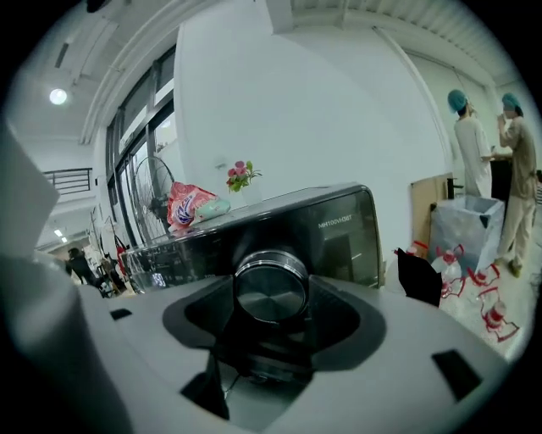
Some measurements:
Guess how far the dial seen at 272,286 is from the lens. Tell me briefly.
Answer: In this image, the depth of the dial seen at 272,286 is roughly 9.6 cm.
What's the z-distance of the surface at 284,215 from the camera? Tell me briefly.
Answer: The surface at 284,215 lies at roughly 10.1 cm from the camera.
I want to know how far the surface at 212,153 is from the camera. Tell me briefly.
Answer: The camera is separated from the surface at 212,153 by 89.4 cm.
Depth reading at the surface at 236,203? Tell me briefly.
Answer: The distance from the camera to the surface at 236,203 is 93.9 cm.
The surface at 335,122 further away than the surface at 356,242? Return a boolean.
Answer: true
